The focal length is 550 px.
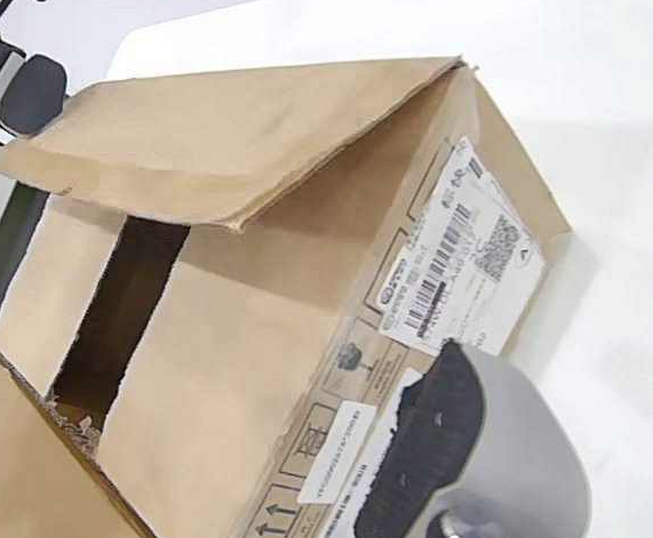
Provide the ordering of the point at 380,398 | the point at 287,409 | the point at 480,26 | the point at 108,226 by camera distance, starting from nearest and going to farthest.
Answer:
the point at 287,409
the point at 380,398
the point at 108,226
the point at 480,26

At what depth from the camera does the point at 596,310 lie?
336 mm

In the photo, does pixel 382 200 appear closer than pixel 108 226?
Yes

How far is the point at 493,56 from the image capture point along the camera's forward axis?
43.1 centimetres

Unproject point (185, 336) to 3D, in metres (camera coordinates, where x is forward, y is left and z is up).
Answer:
(0.261, 0.068, -0.032)

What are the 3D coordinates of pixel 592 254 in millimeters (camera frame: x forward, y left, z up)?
(348, -140, 6)

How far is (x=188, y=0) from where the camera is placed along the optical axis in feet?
7.03

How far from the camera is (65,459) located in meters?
0.28

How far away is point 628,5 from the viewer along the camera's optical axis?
0.39 meters

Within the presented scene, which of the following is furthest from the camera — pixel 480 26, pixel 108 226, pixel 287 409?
pixel 480 26

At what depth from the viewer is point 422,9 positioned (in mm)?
488

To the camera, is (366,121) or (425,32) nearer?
(366,121)

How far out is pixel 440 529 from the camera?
74 millimetres

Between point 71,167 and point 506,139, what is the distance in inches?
8.89

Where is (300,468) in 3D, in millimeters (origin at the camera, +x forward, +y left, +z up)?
(232, 11, -85)

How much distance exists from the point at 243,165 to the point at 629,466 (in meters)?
0.24

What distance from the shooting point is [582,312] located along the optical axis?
339 mm

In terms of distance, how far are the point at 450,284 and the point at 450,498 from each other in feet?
0.68

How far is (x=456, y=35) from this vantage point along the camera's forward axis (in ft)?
1.50

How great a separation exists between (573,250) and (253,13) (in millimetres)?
443

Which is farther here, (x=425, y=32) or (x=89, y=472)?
(x=425, y=32)

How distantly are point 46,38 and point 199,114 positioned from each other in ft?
11.31

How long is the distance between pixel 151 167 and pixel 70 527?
0.19m
